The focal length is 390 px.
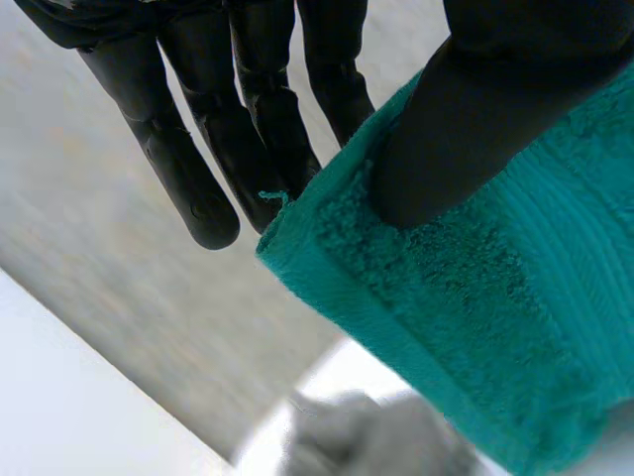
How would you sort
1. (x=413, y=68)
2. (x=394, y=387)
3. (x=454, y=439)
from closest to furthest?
(x=454, y=439), (x=394, y=387), (x=413, y=68)

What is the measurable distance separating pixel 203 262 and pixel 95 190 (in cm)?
21.5

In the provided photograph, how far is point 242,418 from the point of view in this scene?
73.0 centimetres

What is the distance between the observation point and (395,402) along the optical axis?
0.443m

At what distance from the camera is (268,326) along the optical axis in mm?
728

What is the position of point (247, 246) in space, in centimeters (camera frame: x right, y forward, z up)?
(-12.9, 71.0, -0.9)

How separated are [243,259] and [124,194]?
230mm

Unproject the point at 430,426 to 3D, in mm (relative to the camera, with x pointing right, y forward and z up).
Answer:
(110, 378, -181)

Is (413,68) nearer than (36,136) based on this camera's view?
No

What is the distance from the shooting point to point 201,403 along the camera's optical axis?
0.713 metres

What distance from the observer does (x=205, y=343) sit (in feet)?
2.321

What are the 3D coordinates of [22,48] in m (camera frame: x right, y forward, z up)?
(-0.472, 0.617, 0.309)

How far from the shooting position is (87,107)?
25.26 inches

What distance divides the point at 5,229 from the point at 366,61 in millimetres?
689

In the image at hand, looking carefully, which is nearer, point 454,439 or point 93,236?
point 454,439

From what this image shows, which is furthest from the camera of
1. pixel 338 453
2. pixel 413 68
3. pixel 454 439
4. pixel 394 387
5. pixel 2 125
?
pixel 413 68

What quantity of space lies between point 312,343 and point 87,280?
41.4cm

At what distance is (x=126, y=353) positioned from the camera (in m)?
0.683

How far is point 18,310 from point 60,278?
0.075 metres

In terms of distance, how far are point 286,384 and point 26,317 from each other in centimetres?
45.1

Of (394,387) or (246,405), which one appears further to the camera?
(246,405)

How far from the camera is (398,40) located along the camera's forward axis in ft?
2.423

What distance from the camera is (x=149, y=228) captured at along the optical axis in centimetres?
67.5
